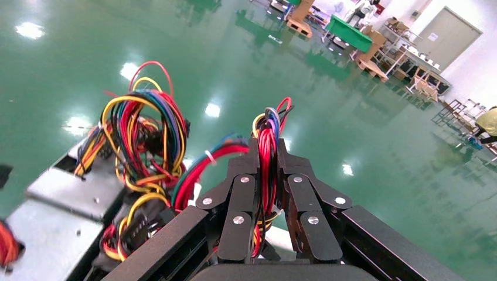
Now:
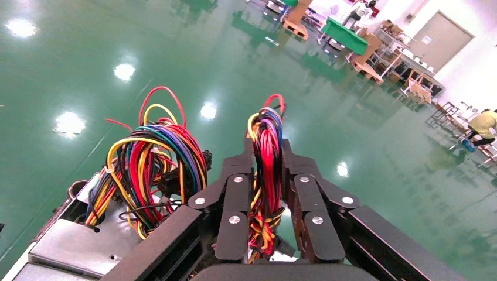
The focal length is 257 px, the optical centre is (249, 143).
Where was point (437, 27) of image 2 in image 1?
[444, 24]
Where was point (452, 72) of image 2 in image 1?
[459, 69]
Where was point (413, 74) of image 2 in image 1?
[419, 71]
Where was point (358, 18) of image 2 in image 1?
[362, 15]
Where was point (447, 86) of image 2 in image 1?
[454, 83]
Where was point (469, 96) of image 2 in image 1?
[476, 93]
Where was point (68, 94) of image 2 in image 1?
[73, 91]
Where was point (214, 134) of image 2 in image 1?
[217, 131]
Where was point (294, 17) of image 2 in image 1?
[298, 16]
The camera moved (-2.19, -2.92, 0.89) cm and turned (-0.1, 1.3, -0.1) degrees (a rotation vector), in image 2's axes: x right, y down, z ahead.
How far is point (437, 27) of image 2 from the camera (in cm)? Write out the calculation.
In image 1: (444, 24)
Lens distortion: small
Corrected for the turn = (444, 24) rotated by (0.1, -1.3, 0.1) degrees = (435, 26)
Disparity in x = 435 - 437 = -2 px, too small to triangulate
Depth ≈ 497.8 cm
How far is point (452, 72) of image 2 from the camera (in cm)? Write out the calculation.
In image 1: (459, 69)
Lens distortion: small
Corrected for the turn = (459, 69) rotated by (0.1, -1.3, 0.1) degrees = (450, 70)
Disparity in x = 450 - 452 = -2 px, too small to triangulate
Depth ≈ 505.1 cm
